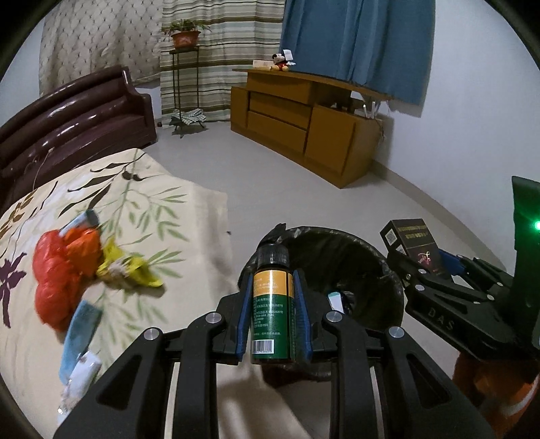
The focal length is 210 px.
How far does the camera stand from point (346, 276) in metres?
0.362

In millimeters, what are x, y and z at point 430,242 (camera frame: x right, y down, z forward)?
(155, 16, 161)

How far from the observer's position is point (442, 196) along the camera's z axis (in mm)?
1194

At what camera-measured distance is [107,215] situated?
0.628 feet

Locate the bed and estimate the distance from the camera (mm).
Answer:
[141,216], 193 mm

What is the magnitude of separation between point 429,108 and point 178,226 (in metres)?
1.684

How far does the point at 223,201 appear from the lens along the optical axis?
0.267 metres

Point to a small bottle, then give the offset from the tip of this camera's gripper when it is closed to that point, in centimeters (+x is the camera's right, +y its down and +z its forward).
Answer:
(271, 304), offset (0.0, 0.4, -3.1)

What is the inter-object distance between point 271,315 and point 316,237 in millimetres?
267

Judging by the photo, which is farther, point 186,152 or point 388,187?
point 186,152

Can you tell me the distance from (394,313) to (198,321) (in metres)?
0.277

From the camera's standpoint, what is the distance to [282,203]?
1.185m

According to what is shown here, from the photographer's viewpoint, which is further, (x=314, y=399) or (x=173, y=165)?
(x=173, y=165)

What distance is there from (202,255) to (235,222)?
88.9 cm

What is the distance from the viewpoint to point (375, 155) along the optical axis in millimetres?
1521

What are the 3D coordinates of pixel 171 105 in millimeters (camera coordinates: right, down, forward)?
(-1166, -1390, 1864)

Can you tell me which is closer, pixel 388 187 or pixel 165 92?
pixel 388 187

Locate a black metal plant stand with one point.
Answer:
[185,50]

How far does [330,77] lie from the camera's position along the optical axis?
4.548ft

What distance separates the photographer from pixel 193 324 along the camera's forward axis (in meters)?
0.071
